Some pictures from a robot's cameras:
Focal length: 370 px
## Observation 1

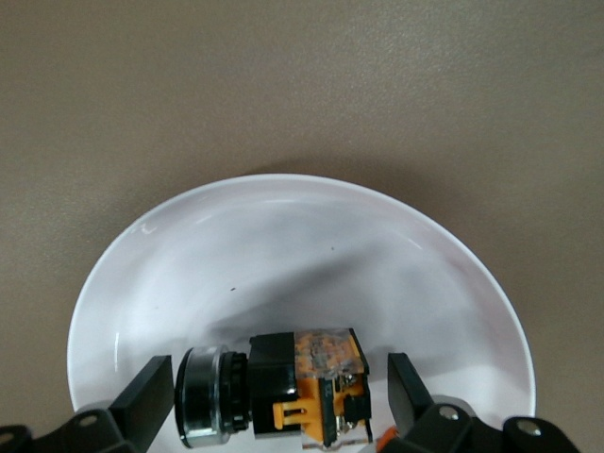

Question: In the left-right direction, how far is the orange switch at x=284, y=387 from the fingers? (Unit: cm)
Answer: Right by 0.4 centimetres.

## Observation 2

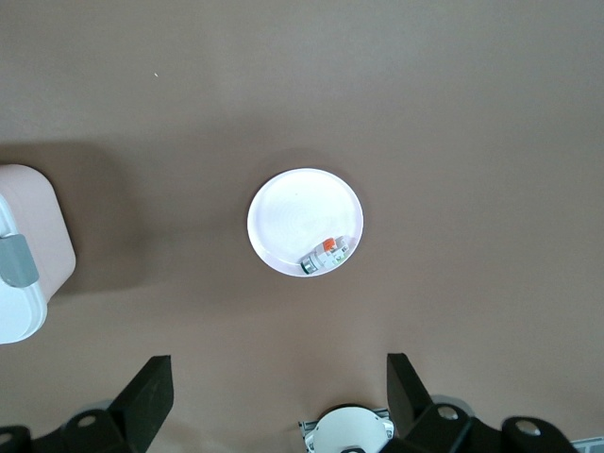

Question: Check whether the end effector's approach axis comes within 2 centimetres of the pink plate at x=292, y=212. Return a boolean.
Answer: False

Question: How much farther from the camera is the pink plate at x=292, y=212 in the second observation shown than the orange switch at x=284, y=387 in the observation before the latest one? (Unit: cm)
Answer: 46.7 centimetres.

